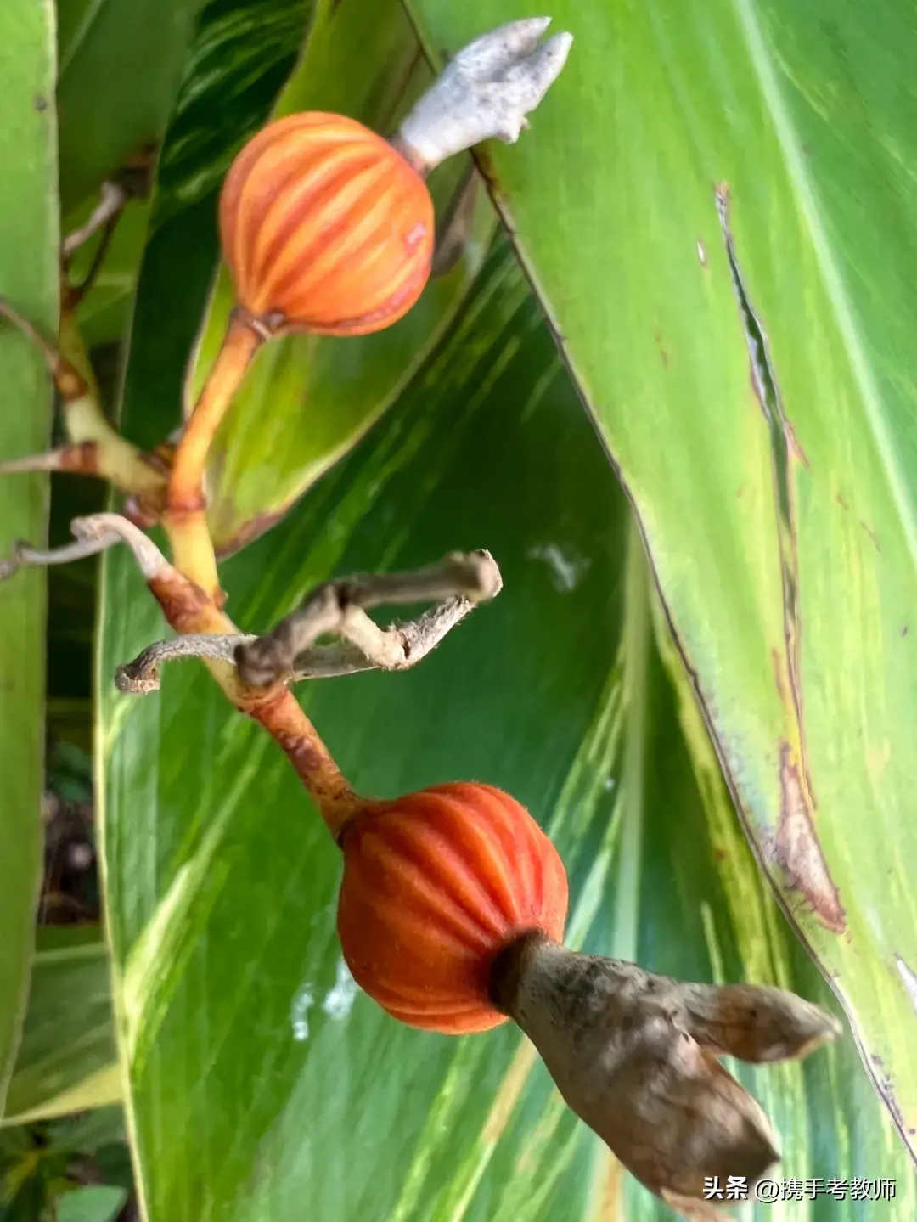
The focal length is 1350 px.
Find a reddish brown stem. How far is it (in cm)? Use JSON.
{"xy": [261, 701], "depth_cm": 10.1}
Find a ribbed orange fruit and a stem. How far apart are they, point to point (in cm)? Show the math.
Ribbed orange fruit: at (445, 899), depth ≈ 10.3 cm
Stem: at (197, 455), depth ≈ 11.6 cm
Difference across the image ≈ 4.1 cm
Depth difference = 11.6 - 10.3 = 1.3 cm
Total distance = √(difference across the image² + depth difference²) = √(4.1² + 1.3²) = 4.3 cm
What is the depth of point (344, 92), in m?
0.136
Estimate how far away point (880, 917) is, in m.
0.116
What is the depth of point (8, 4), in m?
0.123
